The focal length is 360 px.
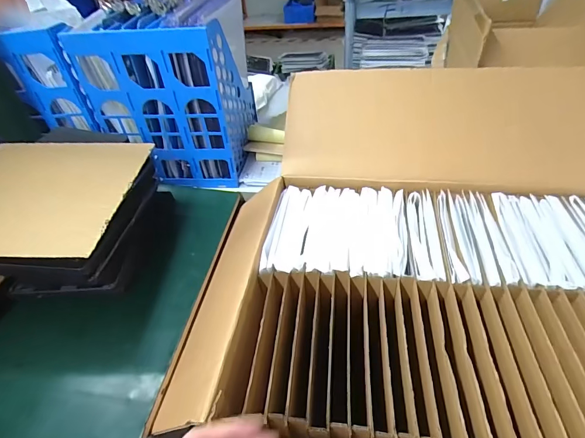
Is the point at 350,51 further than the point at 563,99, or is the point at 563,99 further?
the point at 350,51

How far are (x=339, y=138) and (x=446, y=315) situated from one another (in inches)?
15.20

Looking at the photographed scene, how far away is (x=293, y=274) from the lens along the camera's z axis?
1.727 ft

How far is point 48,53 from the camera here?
60.5 centimetres

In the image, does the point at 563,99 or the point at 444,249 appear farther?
the point at 563,99

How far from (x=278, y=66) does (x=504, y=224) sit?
2.036m

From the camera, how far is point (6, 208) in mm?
503

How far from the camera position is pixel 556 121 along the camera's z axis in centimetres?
63.9

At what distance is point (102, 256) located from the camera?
1.780 feet

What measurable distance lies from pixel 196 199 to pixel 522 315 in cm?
57.8

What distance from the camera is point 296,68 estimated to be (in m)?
2.264

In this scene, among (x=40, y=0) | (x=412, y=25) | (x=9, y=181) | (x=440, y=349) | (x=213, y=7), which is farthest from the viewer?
(x=412, y=25)

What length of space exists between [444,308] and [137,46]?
63.0 centimetres

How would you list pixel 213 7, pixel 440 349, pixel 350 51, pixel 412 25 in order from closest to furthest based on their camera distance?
pixel 440 349, pixel 213 7, pixel 350 51, pixel 412 25

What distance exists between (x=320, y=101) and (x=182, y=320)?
19.11 inches

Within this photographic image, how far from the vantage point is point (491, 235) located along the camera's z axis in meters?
0.555

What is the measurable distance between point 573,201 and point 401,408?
46.2cm

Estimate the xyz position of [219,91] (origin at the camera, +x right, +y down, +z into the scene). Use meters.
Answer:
(-0.131, -0.228, 0.634)

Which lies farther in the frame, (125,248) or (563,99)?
(563,99)

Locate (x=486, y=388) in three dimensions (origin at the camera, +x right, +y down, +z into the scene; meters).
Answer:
(0.229, 0.201, 0.419)

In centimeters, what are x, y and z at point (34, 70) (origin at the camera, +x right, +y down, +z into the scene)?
(-46.0, -26.5, 63.2)

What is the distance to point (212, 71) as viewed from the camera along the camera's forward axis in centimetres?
60.5

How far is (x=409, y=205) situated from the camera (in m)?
0.622
